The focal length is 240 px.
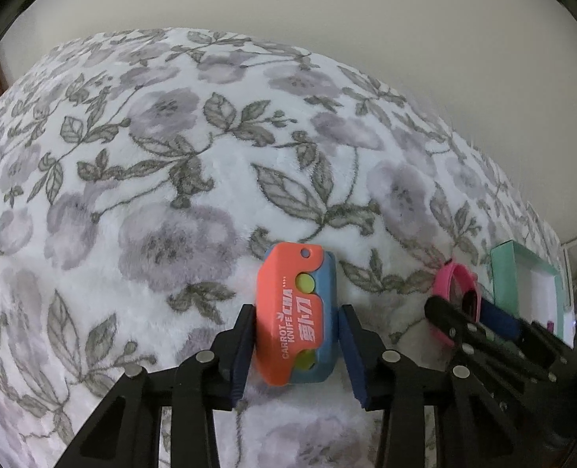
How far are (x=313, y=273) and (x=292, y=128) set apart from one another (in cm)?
12.4

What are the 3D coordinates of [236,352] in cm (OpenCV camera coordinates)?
(-1.9, 4.2, 7.8)

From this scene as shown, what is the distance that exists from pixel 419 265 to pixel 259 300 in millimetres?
123

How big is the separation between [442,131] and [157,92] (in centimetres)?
32.9

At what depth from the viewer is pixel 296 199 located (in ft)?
0.519

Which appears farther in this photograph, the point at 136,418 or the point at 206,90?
the point at 206,90

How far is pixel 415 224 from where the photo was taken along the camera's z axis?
0.175m

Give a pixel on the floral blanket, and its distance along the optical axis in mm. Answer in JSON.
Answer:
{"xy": [158, 176], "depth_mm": 142}

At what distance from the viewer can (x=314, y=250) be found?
0.401 feet

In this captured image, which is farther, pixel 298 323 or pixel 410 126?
pixel 410 126

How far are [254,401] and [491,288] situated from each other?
0.235 metres

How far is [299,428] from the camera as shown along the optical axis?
103 millimetres

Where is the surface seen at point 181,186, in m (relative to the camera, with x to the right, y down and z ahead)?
(-0.068, -0.031, 0.143)

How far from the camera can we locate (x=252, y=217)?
146 millimetres

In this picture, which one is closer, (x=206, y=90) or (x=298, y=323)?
(x=298, y=323)

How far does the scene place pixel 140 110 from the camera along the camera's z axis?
0.528 feet

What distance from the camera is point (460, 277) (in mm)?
160

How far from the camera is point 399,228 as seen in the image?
170 millimetres
